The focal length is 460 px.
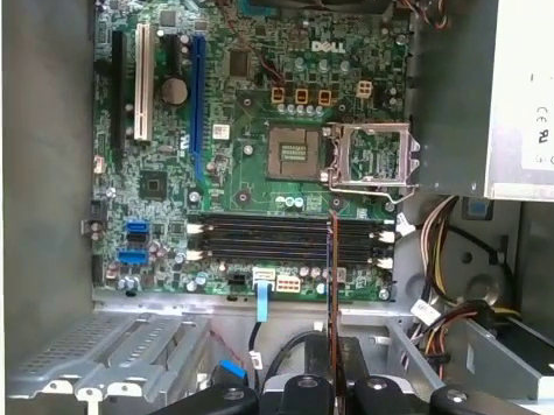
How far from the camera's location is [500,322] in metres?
0.330

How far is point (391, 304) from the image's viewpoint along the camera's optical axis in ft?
1.264

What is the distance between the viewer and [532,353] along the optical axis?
0.874 feet

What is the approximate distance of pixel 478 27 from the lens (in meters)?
0.246

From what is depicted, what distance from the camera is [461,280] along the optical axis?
38.4 cm

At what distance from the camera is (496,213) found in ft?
1.246

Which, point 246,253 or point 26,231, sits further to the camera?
point 246,253

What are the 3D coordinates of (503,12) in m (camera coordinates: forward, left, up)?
(0.222, -0.111, 0.096)

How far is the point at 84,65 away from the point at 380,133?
9.25 inches

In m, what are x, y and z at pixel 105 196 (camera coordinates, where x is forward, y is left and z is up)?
(0.377, 0.137, 0.009)

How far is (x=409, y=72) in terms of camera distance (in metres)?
0.373

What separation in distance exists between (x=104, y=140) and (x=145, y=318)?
146 mm

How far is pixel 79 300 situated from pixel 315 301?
187mm

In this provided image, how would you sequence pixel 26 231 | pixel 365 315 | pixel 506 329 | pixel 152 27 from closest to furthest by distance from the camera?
pixel 26 231
pixel 506 329
pixel 152 27
pixel 365 315

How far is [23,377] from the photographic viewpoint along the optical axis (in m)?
0.256

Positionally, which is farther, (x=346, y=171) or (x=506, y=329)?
(x=346, y=171)

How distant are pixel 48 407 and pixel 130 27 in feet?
0.921

